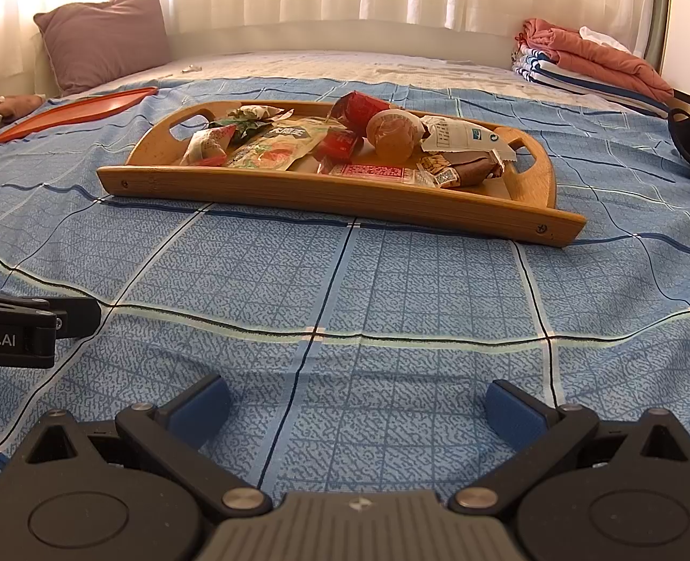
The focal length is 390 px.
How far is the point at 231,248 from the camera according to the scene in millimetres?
230

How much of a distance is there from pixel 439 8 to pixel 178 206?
1523mm

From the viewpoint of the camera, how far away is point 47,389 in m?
0.135

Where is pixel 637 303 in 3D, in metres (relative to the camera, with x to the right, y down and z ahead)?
(0.175, 0.013, 0.194)

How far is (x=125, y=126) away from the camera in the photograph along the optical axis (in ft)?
1.555

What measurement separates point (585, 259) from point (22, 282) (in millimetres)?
367

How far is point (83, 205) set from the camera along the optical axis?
27.8 cm

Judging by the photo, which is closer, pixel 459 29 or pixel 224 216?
pixel 224 216

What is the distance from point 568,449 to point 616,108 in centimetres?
126.0

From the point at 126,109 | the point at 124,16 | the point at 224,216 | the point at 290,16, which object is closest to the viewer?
the point at 224,216

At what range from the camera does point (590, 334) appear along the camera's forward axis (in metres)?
0.173

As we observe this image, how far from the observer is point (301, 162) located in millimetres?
328

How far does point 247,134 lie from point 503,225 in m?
0.250

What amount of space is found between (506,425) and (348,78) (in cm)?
88.1

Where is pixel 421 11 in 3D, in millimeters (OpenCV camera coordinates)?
(291, -1070, 1310)

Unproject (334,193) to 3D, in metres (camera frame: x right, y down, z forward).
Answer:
(-0.007, -0.057, 0.260)

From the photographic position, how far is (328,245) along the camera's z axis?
0.235 m

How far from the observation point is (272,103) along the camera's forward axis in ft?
1.540

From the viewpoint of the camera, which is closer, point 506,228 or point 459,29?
point 506,228

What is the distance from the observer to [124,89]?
0.787 meters

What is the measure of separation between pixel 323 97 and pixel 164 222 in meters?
0.437

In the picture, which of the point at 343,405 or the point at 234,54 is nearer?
the point at 343,405

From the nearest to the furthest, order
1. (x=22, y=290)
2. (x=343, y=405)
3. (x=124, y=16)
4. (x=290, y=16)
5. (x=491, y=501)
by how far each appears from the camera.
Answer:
(x=491, y=501) → (x=343, y=405) → (x=22, y=290) → (x=124, y=16) → (x=290, y=16)
